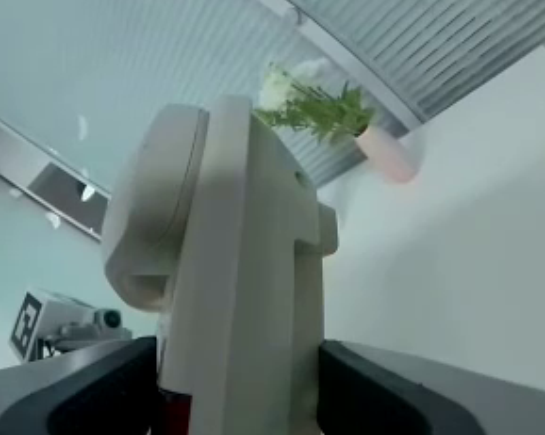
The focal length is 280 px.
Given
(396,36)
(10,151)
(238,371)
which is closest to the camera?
(238,371)

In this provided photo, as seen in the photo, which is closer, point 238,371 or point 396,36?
point 238,371

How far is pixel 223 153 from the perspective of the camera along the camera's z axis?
0.094 m

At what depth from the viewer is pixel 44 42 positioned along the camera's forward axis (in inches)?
22.36

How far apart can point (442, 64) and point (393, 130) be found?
0.549 feet

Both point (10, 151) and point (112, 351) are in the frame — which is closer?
point (112, 351)

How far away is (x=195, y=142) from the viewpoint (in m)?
0.095

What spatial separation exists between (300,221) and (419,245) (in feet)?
1.101

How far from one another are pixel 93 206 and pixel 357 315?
2.097 meters

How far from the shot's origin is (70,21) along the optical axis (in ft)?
1.686

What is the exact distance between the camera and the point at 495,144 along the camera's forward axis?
0.333 meters

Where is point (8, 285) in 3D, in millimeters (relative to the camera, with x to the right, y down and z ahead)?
(-1660, 472, 1355)

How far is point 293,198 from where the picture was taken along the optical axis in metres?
0.108

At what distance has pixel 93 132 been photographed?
32.86 inches

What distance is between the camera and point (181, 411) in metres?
0.072

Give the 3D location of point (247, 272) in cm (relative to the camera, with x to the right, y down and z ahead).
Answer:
(-0.7, 1.7, 8.6)

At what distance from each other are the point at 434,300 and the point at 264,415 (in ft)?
1.042

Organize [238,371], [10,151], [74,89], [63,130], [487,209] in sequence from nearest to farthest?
[238,371], [487,209], [74,89], [63,130], [10,151]

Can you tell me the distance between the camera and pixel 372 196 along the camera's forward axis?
52.5 centimetres

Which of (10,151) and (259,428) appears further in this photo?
(10,151)

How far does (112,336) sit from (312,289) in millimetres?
213

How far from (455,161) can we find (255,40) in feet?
1.384

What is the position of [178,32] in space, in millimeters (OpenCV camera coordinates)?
(-195, -397, 516)
